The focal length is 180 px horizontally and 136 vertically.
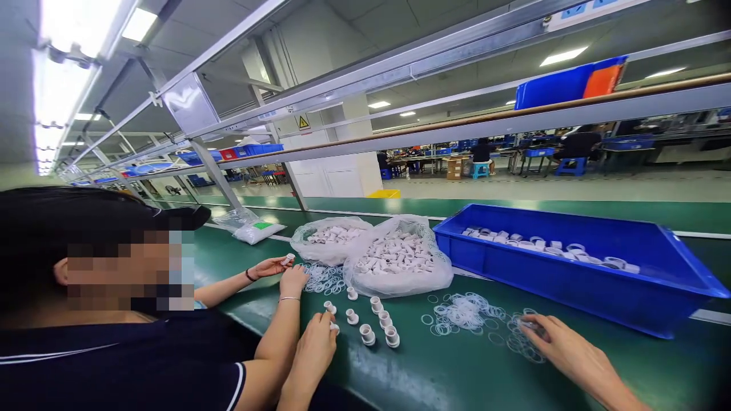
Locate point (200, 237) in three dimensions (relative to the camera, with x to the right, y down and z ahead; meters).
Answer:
(-1.073, 0.259, 1.133)

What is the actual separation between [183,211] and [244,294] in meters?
0.491

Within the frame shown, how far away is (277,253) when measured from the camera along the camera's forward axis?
1070 mm

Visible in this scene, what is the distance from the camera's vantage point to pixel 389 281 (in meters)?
0.499

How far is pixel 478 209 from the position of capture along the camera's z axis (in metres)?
0.788

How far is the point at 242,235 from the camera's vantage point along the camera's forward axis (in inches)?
39.68

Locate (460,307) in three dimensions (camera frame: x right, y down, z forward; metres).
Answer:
(0.221, 0.320, 0.428)

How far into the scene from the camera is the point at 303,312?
49.1cm

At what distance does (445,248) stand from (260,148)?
3.150ft

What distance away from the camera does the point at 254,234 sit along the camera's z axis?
100.6cm

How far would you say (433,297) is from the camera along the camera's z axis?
50.4 cm

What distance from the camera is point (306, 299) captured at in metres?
0.559

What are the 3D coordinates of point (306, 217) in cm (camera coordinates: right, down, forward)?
(-56.9, 12.9, 161.7)

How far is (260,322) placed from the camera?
494 mm

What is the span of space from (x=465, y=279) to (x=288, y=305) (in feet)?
1.746
